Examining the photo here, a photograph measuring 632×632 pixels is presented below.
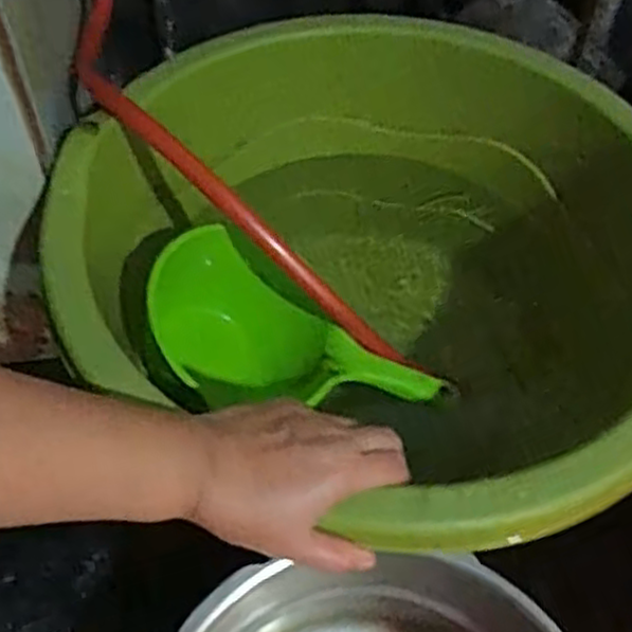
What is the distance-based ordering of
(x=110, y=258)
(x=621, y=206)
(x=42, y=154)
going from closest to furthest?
(x=42, y=154), (x=110, y=258), (x=621, y=206)

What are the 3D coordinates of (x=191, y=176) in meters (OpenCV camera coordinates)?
(-0.095, -0.107, 0.585)

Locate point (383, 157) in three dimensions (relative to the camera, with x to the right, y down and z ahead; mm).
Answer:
(72, -168, 802)

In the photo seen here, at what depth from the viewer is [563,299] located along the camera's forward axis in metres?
0.796

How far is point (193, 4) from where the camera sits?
108.0 cm

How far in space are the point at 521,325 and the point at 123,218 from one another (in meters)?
0.424

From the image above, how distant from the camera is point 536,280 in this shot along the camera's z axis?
796 millimetres

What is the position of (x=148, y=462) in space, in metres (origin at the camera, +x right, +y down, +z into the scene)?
(-0.083, 0.073, 0.390)

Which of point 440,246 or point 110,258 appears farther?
point 440,246

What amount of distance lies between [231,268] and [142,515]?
28.2 centimetres

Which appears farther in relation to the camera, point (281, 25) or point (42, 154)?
point (281, 25)

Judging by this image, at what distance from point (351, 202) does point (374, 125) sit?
3.39 inches

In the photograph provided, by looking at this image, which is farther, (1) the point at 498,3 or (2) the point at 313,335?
(1) the point at 498,3

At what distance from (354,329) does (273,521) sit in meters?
0.246

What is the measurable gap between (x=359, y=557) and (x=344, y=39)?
484 mm

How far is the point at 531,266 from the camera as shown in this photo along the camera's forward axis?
2.594 feet

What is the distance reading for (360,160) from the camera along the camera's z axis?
803 mm

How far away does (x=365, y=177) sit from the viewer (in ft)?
2.657

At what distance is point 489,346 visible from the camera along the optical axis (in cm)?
82.2

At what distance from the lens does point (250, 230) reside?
59.9cm

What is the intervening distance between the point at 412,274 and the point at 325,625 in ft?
1.164

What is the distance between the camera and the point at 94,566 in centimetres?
64.9

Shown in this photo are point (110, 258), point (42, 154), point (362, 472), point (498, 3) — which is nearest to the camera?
point (362, 472)
